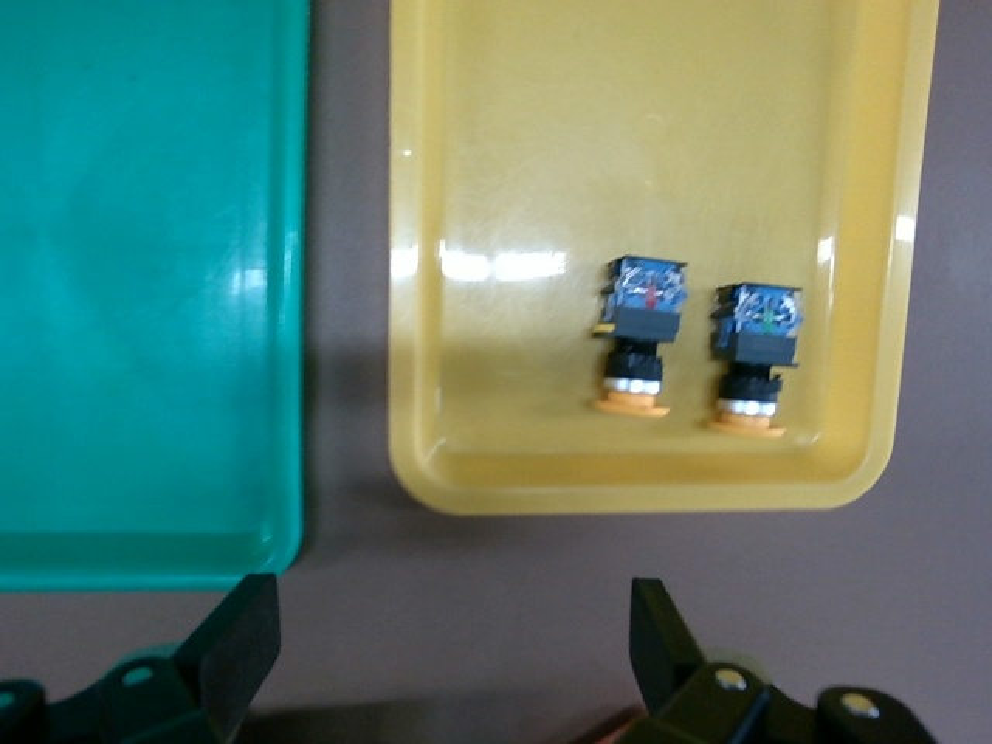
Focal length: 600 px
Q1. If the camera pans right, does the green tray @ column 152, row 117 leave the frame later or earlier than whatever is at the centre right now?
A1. Earlier

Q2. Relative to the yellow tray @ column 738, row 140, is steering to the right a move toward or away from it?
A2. Toward

